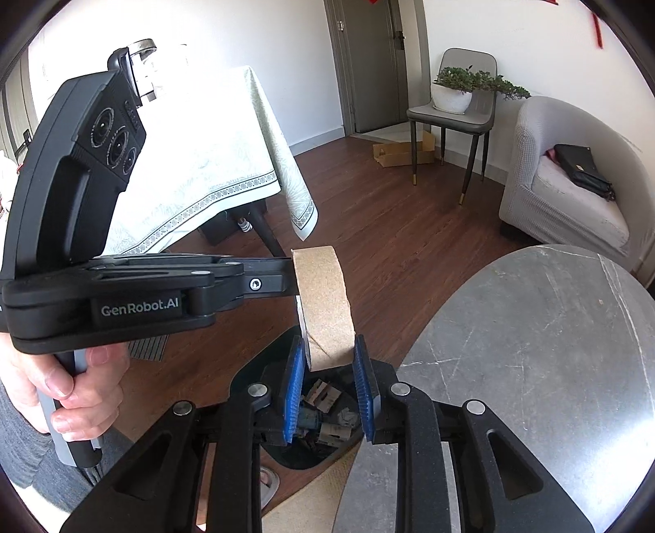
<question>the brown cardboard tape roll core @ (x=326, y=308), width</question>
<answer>2.1 cm</answer>
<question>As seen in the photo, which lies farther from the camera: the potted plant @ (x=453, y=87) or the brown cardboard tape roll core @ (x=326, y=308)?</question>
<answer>The potted plant</answer>
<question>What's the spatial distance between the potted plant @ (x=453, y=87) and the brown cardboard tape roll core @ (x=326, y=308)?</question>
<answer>126.0 cm</answer>
